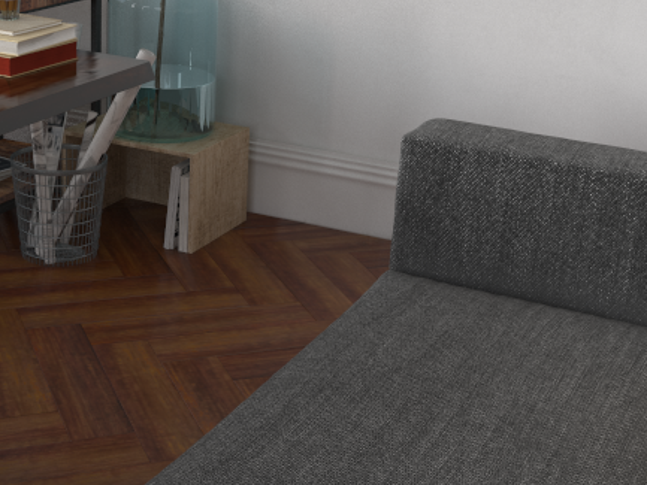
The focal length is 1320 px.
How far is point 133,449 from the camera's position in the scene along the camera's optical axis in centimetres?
274

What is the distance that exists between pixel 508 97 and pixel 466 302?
132 centimetres

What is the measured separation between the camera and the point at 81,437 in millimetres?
2781

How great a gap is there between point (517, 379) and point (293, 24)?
1.97 meters

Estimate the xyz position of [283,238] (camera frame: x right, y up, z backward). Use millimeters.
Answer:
(-120, 15, -3967)

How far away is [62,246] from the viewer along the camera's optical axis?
3733mm

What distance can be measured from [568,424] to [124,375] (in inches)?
49.9

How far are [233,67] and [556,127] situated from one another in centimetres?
103

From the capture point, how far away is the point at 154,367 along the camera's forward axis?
3103 mm

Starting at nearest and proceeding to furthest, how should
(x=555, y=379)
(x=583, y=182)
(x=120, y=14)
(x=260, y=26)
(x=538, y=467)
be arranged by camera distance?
1. (x=538, y=467)
2. (x=555, y=379)
3. (x=583, y=182)
4. (x=120, y=14)
5. (x=260, y=26)

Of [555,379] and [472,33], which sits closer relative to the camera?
[555,379]

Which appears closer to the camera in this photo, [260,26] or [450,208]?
[450,208]

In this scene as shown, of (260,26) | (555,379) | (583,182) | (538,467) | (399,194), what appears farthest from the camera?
(260,26)

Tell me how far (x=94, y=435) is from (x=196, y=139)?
1.25 m

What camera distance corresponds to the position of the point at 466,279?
9.01 ft

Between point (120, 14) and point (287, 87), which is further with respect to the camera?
point (287, 87)

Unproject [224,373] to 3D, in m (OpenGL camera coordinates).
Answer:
(-0.23, -0.30, -3.09)

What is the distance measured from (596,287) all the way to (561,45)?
119 cm

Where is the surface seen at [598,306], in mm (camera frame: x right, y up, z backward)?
(551, -128, -2643)

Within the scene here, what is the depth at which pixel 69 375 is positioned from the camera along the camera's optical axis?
3.05m

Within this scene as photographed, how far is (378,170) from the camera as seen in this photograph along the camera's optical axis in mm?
3966

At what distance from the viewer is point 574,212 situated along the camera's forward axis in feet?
8.54

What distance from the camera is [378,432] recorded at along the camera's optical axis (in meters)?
2.05
